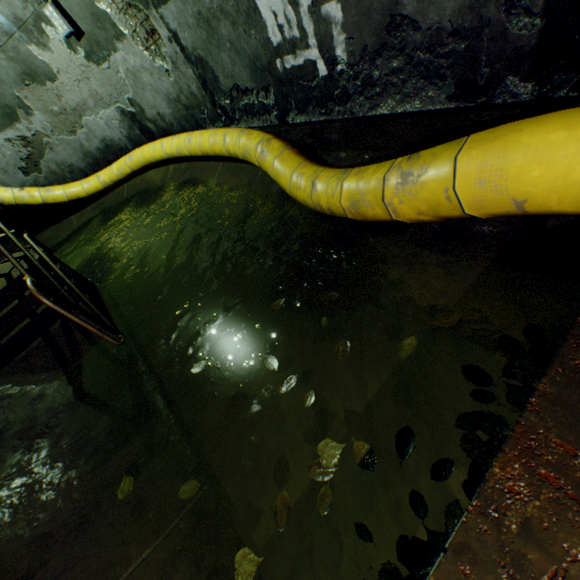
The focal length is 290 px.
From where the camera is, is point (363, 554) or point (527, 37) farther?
point (527, 37)

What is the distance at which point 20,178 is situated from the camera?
6727 mm

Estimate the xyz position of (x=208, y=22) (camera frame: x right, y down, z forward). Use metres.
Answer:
(-0.92, -3.02, 3.27)

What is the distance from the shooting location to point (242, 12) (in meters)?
2.87

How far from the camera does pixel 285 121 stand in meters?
3.66

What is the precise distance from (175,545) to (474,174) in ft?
8.33

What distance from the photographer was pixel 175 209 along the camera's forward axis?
5223 mm

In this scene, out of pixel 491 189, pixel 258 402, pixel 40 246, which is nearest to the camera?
pixel 491 189

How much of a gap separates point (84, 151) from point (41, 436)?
6.70m

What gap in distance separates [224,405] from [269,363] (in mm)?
606

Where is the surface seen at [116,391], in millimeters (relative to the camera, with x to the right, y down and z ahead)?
(-1645, 958, 2748)

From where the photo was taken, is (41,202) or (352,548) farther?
(41,202)

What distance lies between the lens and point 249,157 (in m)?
3.76

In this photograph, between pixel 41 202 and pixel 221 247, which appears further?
pixel 41 202

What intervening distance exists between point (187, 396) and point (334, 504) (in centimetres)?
150

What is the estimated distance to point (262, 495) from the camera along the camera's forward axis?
1.77 m

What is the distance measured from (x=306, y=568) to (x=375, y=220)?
6.96 ft

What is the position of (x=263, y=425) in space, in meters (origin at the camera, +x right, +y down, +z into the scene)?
(-0.19, 0.96, 2.05)

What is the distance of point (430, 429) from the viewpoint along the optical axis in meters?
1.62

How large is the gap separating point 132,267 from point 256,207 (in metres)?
2.42

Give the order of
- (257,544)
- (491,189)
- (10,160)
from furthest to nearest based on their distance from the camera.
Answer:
(10,160) > (257,544) > (491,189)

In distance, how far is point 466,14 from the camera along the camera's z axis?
1.79 m

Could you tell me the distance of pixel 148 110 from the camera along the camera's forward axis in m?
5.70
